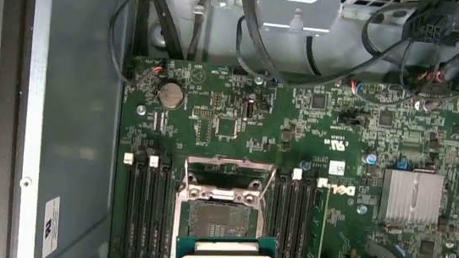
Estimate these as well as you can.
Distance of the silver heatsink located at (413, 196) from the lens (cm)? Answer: 27.9 centimetres.
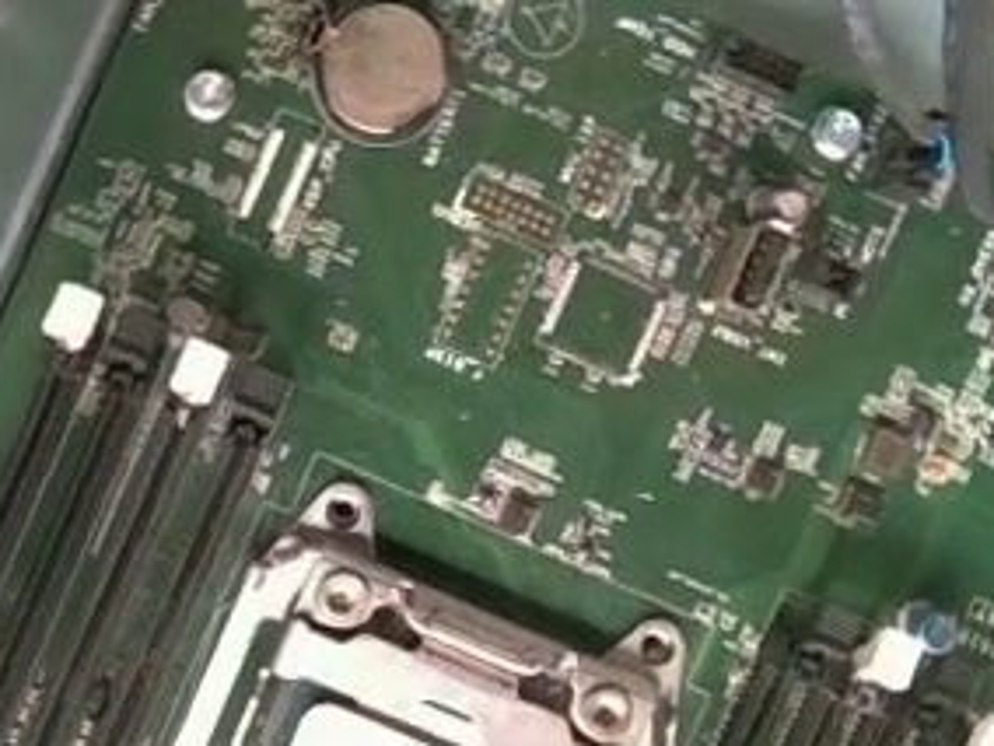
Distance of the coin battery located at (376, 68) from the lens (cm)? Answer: 21.9 centimetres.
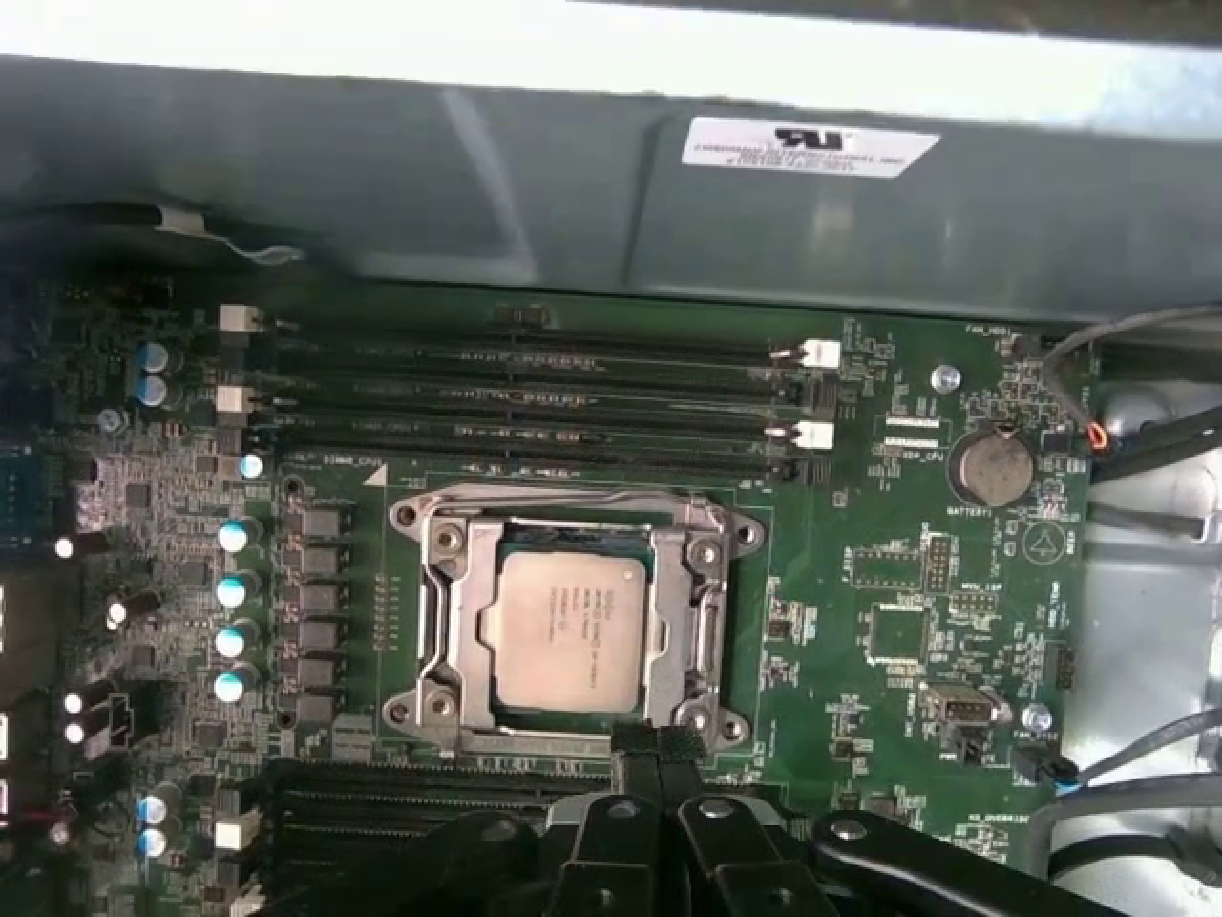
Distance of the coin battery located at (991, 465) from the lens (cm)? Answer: 20.8 centimetres.
